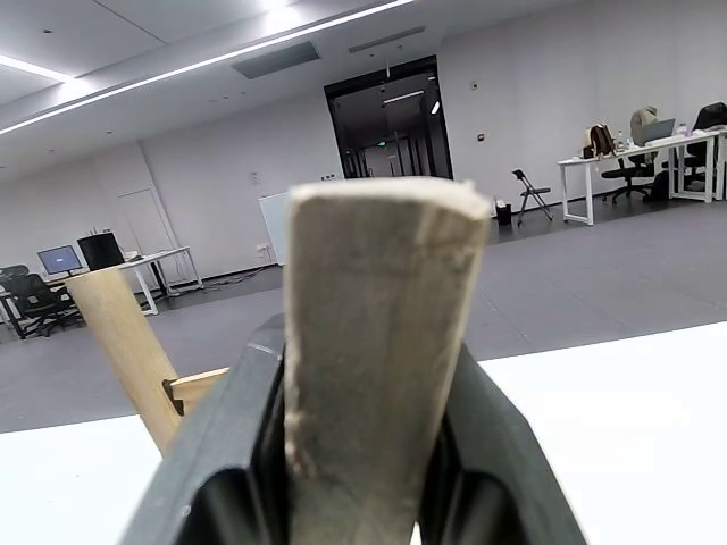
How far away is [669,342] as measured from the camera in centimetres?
37.0

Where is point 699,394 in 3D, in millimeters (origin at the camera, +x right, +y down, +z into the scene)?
(293, 89, 295)

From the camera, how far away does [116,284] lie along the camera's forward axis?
264mm

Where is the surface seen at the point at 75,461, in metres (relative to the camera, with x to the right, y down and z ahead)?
(-0.331, 0.196, 0.396)

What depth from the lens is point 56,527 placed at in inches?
11.99

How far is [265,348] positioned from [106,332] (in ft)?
0.82

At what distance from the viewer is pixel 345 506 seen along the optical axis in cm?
6.5

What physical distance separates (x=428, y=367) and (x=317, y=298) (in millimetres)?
21

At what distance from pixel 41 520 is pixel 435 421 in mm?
450

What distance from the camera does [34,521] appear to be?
0.32 meters

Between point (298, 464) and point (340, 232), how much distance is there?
0.04 meters

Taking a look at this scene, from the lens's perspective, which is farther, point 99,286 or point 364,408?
point 99,286

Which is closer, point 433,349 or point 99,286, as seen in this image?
point 433,349

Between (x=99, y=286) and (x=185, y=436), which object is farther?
(x=99, y=286)

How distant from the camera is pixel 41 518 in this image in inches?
12.56

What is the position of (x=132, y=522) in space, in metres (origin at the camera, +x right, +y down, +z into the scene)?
(-0.033, 0.034, 0.050)

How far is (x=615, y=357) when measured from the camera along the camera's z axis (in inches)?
14.44

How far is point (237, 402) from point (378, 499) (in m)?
0.03

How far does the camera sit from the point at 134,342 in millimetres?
264

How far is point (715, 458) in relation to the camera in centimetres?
23.8

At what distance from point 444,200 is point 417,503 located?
5.5 centimetres
